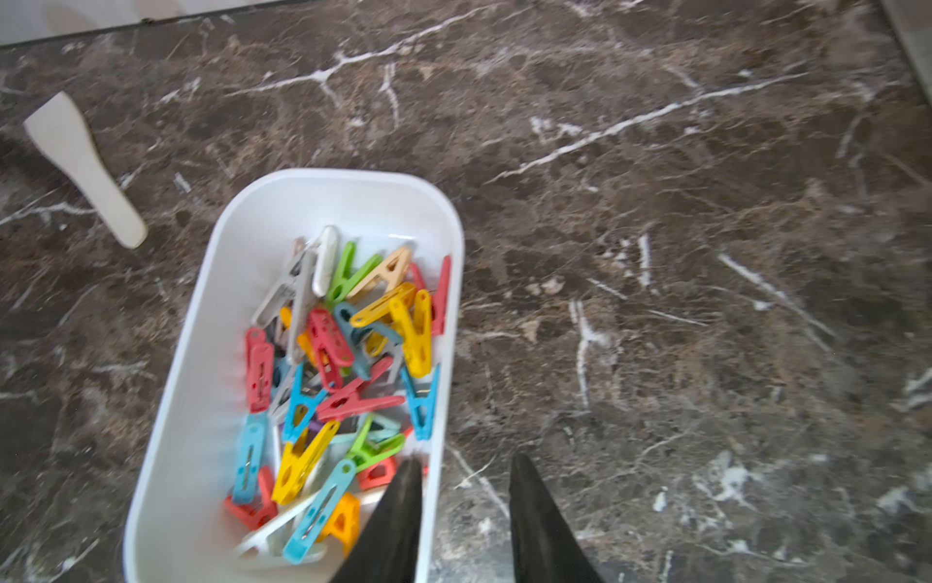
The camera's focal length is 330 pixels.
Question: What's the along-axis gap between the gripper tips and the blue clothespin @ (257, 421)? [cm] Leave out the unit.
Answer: 10.7

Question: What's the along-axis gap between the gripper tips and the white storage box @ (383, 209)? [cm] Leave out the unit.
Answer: 17.3

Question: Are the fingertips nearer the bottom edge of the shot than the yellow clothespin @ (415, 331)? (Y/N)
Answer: Y

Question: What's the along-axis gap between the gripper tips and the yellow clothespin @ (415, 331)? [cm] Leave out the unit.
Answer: 13.4

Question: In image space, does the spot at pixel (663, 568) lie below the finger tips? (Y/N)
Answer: Y

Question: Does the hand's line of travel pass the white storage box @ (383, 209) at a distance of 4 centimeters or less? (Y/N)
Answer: N

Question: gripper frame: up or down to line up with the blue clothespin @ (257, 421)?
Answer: down

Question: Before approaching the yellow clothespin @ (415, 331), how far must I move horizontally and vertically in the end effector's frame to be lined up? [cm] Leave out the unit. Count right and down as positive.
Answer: [-3.6, 4.1]

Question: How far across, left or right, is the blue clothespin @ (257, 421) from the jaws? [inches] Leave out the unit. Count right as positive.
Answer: -5.9

